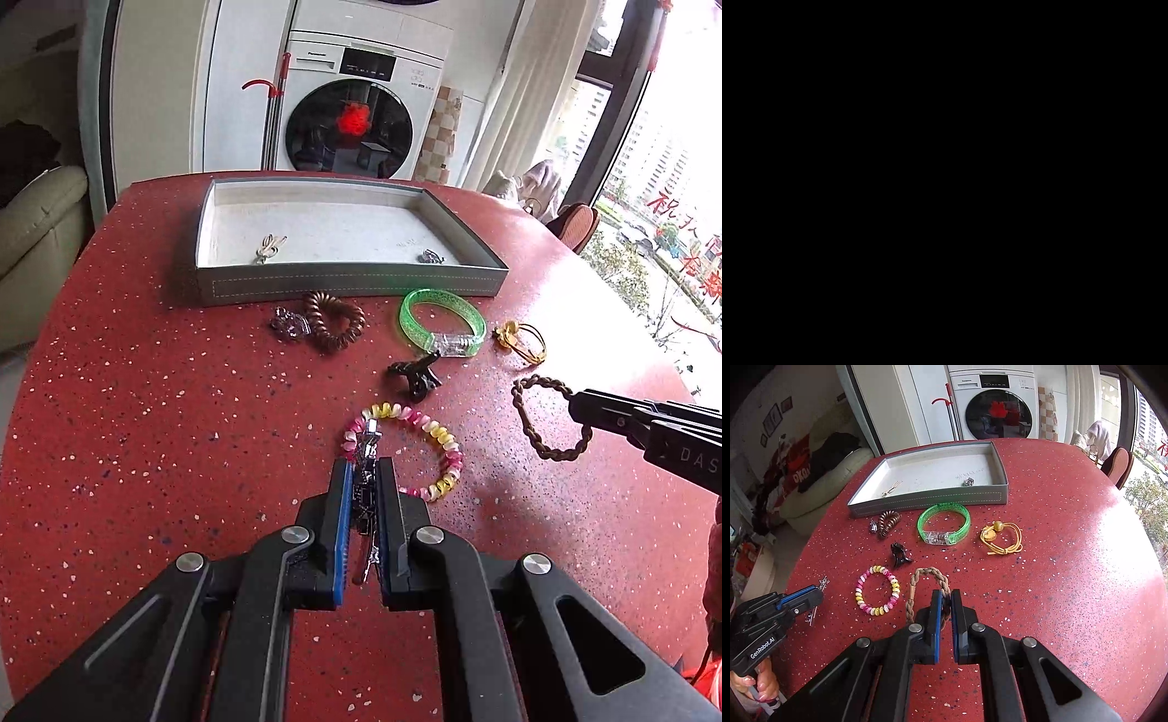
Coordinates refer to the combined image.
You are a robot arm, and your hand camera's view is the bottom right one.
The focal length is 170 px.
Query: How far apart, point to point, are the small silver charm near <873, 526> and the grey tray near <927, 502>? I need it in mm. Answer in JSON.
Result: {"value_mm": 97}
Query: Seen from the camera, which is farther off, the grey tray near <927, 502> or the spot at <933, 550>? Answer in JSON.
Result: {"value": "grey tray near <927, 502>"}
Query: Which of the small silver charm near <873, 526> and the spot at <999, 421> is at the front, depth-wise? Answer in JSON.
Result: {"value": "small silver charm near <873, 526>"}
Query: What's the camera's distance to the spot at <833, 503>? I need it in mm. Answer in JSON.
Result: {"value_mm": 397}
